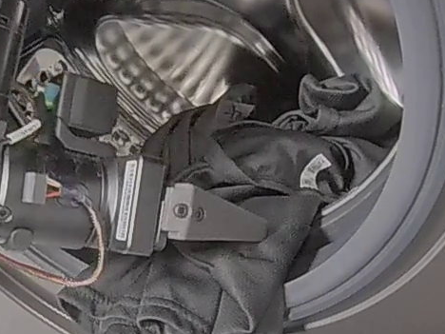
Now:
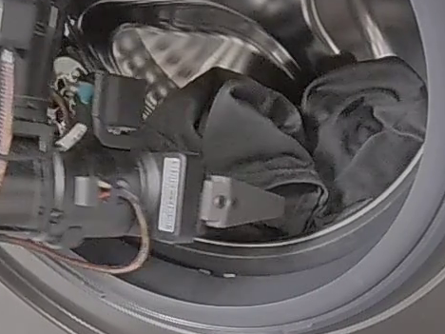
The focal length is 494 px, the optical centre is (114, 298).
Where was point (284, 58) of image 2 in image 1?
[268, 51]
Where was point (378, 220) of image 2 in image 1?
[359, 209]
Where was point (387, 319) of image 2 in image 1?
[367, 309]
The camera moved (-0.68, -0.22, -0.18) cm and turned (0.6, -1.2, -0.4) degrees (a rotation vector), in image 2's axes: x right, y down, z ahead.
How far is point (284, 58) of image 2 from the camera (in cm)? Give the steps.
Match in image 1: (268, 51)
Lens distortion: too large to triangulate
Depth by eye ≈ 43.8 cm
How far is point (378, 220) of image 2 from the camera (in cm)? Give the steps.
Match in image 1: (359, 209)
Lens distortion: too large to triangulate
Depth by eye ≈ 26.6 cm
